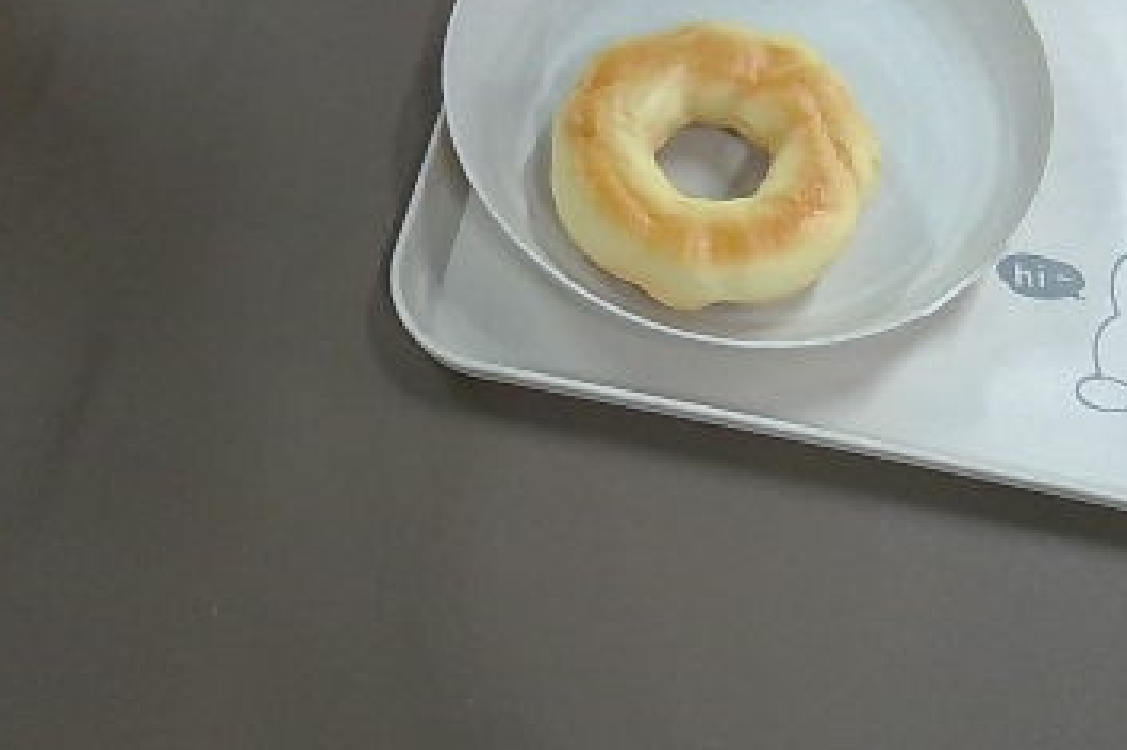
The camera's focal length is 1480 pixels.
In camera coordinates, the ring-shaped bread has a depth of 450 mm.
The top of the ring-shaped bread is 34 mm above the tabletop.
